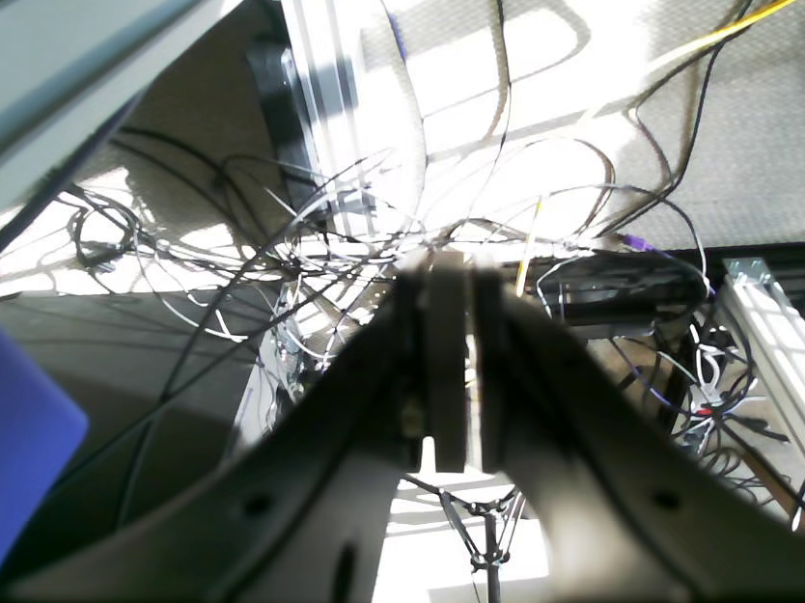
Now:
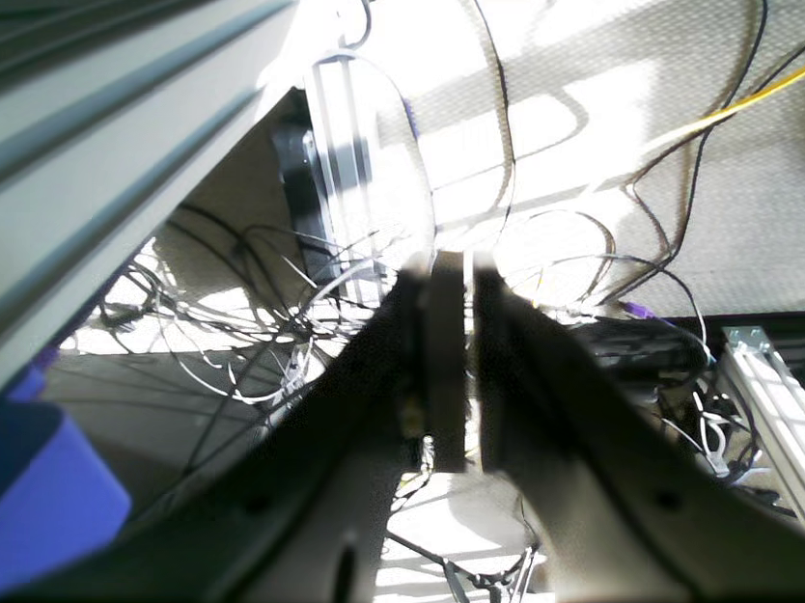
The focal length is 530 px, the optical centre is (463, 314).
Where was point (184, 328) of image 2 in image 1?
[167, 267]
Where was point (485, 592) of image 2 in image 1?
[481, 519]
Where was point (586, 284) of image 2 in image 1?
[584, 215]
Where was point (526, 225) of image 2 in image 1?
[522, 153]
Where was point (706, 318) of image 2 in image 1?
[706, 250]
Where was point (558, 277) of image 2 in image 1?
[555, 208]
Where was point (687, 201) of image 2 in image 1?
[692, 126]
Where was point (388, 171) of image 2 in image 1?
[375, 95]
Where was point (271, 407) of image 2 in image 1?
[261, 344]
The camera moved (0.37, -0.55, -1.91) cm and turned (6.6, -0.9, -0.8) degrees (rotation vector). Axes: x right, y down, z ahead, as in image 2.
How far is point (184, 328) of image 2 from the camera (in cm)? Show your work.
Same point in image 1: (167, 267)
Lens distortion: small
With the camera's turn undone = (167, 267) rotated by (-6.6, 0.9, 0.8) degrees = (179, 324)
Parallax in x = 179 - 184 = -5 px, too small to triangulate
Depth by eye ≈ 81.0 cm
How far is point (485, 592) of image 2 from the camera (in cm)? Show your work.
Same point in image 1: (481, 519)
Lens distortion: small
With the camera's turn undone = (481, 519) rotated by (-6.6, 0.9, 0.8) degrees = (487, 593)
Parallax in x = 487 - 485 = 2 px, too small to triangulate
Depth by eye ≈ 121.5 cm
